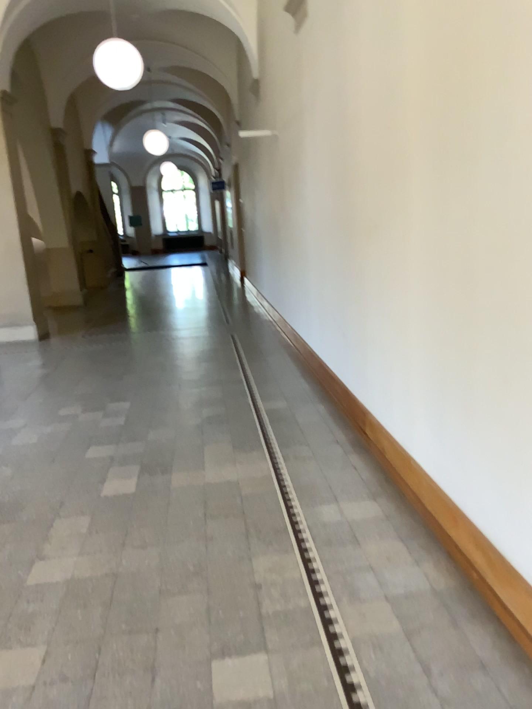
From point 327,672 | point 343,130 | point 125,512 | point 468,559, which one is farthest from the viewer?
point 343,130

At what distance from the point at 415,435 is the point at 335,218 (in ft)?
5.93

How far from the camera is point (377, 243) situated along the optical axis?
3312 millimetres

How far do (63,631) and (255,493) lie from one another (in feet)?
4.10

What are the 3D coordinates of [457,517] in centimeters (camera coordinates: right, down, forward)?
(82, 73, 251)

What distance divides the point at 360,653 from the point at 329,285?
2949mm

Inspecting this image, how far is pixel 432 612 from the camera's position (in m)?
2.18

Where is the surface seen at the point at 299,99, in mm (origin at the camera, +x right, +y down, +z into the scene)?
(284, -2037, 4840)

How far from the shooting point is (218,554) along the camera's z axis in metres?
2.67

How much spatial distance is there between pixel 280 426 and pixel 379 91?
224cm

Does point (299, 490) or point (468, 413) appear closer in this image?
point (468, 413)

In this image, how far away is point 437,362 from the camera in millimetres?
2607

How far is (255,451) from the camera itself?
3.76m

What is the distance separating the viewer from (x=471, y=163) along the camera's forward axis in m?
2.12

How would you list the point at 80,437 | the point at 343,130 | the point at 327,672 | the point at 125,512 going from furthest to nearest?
the point at 80,437 > the point at 343,130 > the point at 125,512 > the point at 327,672

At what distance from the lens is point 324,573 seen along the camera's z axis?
246cm

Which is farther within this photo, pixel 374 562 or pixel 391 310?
pixel 391 310

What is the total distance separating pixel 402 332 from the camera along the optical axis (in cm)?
305

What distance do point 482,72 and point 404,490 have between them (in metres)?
1.99

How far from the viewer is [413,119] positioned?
2.61m

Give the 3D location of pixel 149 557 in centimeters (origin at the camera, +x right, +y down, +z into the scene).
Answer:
(-53, 96, 268)

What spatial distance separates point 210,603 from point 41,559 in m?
0.90

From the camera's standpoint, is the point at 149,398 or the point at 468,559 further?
the point at 149,398
